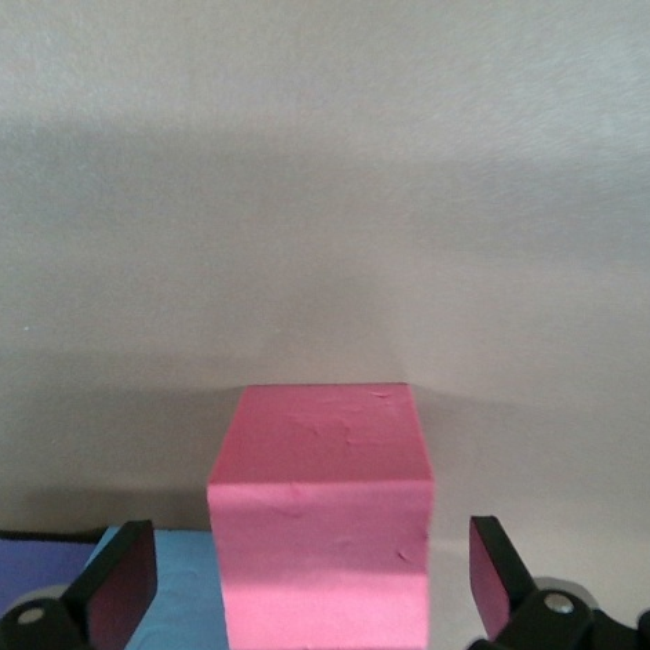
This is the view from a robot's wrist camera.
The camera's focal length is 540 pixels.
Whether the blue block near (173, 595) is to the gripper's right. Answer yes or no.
No.

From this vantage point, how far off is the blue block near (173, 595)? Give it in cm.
About 18.2 centimeters.

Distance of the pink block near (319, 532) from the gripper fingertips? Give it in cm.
About 2.9 centimeters.

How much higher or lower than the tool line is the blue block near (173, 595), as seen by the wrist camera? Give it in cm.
Down by 3.2 centimeters.

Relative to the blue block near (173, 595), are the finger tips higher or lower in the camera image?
Higher.

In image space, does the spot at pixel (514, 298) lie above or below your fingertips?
Above.

